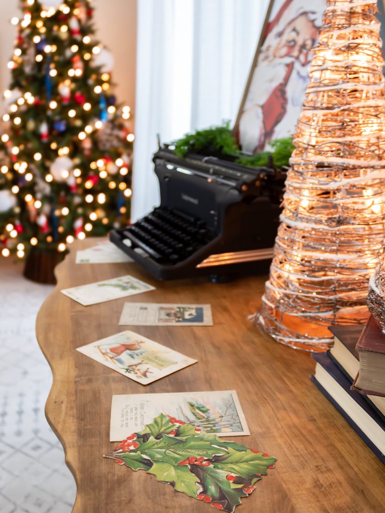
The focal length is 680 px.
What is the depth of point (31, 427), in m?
1.488
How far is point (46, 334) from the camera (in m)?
1.012
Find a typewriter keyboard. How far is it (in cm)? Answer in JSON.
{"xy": [169, 234], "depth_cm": 127.9}
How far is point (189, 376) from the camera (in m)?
0.936
